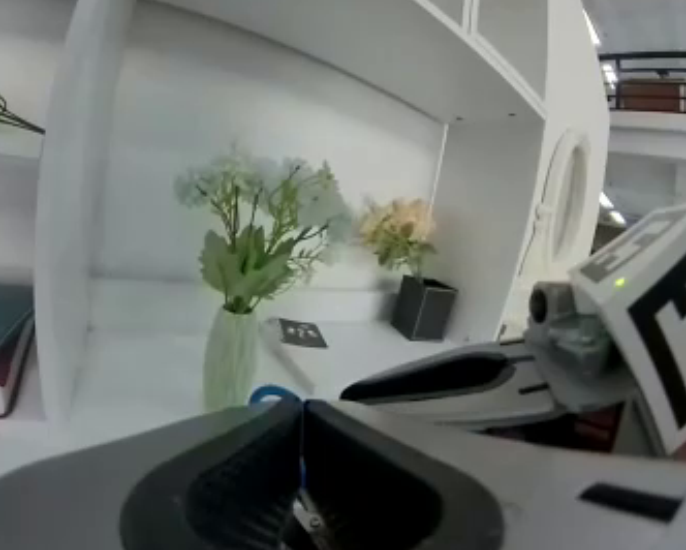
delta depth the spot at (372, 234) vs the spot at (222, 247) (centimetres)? 33.8
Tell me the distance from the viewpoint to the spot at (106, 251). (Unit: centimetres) 38.3
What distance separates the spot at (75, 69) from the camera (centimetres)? 14.5
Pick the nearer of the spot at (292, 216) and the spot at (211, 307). spot at (292, 216)
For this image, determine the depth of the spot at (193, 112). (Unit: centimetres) 39.9
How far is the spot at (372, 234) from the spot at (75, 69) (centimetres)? 52.0
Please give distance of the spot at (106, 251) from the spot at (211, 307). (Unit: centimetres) 19.1
